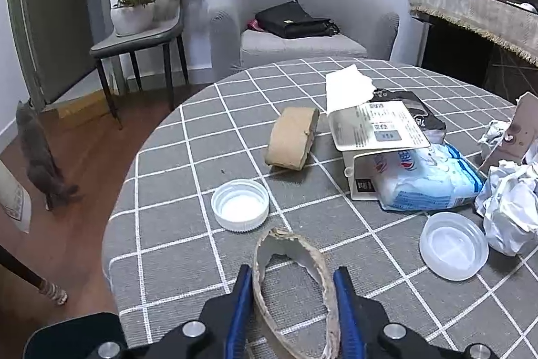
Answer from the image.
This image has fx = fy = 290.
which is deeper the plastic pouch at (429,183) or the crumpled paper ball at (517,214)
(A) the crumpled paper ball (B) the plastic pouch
B
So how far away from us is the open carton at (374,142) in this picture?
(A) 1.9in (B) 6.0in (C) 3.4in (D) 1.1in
B
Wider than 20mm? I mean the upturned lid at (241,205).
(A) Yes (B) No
A
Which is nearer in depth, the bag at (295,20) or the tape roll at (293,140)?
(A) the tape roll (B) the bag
A
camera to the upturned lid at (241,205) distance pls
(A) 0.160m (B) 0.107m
A
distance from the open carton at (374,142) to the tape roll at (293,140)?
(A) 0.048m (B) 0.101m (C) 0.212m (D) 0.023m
A
